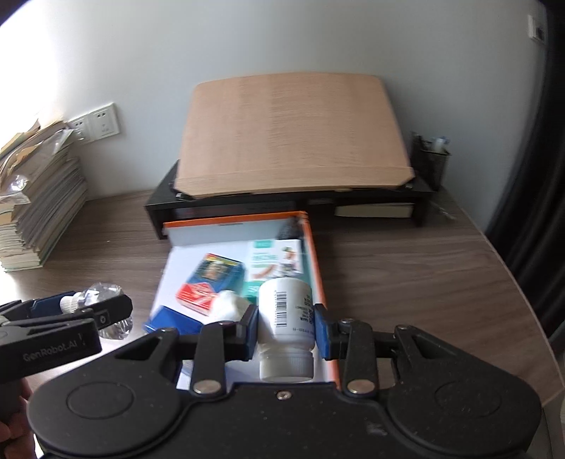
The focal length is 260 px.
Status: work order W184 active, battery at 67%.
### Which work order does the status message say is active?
The active work order is W184.

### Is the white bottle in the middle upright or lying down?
Upright

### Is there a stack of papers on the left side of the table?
Yes, there is.

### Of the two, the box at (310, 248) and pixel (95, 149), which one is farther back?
pixel (95, 149)

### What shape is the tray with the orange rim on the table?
Rectangular

